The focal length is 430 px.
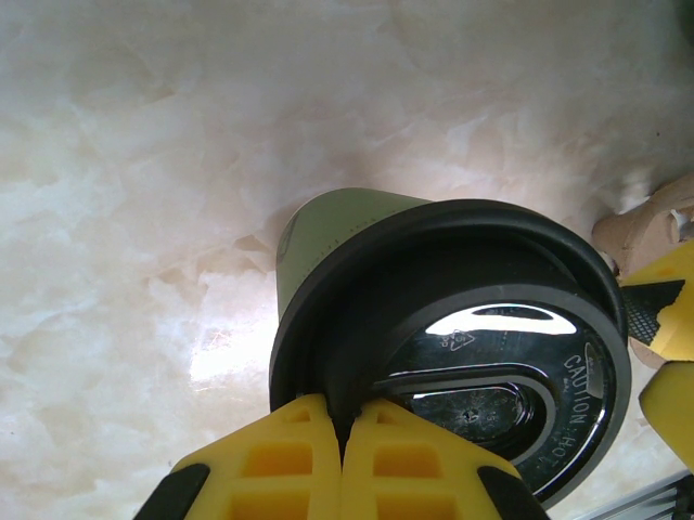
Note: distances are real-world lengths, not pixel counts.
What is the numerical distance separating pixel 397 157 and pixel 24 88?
14.9 centimetres

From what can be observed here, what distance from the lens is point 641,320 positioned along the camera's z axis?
12.8 centimetres

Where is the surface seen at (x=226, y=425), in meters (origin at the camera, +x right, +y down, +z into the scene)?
(-0.059, 0.084, 0.220)

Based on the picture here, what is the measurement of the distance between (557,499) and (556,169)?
0.542 feet

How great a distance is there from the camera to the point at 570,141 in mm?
217

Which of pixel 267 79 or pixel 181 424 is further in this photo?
pixel 181 424

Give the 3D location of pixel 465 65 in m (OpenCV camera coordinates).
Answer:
(0.057, -0.089, 0.191)

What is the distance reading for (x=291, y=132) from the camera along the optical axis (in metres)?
0.182

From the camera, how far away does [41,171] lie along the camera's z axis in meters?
0.163

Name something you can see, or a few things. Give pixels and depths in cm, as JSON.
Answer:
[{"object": "coffee", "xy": [488, 325], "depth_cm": 8.3}]

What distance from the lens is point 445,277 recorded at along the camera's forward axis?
7.9 centimetres

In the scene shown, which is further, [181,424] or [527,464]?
[181,424]

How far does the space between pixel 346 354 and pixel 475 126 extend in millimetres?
160

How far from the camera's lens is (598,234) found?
9.27 inches

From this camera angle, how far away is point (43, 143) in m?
0.161

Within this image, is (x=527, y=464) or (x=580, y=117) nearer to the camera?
(x=527, y=464)

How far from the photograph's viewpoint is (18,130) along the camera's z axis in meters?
0.157

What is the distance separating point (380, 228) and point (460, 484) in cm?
4.6
